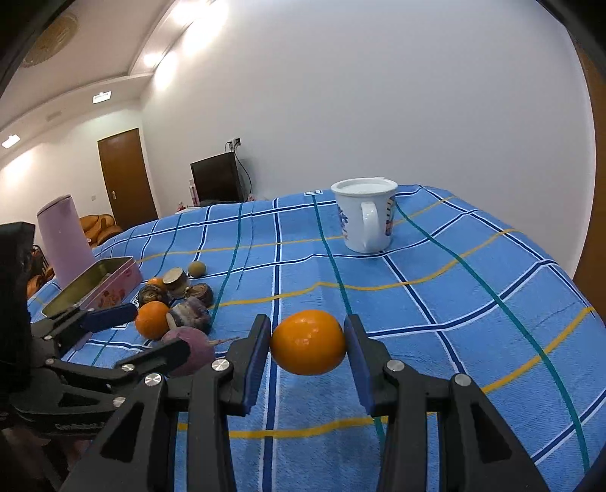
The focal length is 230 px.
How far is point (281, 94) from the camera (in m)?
1.30
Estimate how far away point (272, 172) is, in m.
1.67
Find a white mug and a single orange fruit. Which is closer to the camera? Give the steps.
White mug: pixel (366, 220), depth ≈ 28.0 cm
Single orange fruit: pixel (308, 343), depth ≈ 10.3 cm
Compare the depths: 10.3 < 28.0
Answer: single orange fruit
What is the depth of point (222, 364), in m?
0.08
